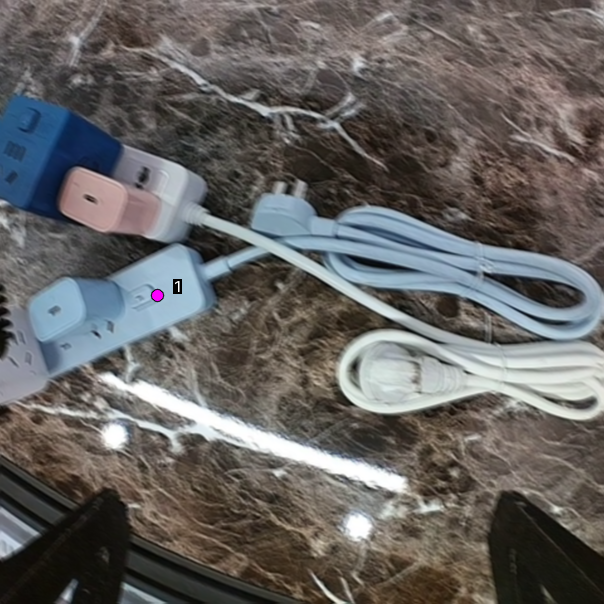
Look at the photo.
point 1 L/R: left
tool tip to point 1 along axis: 16.4 cm
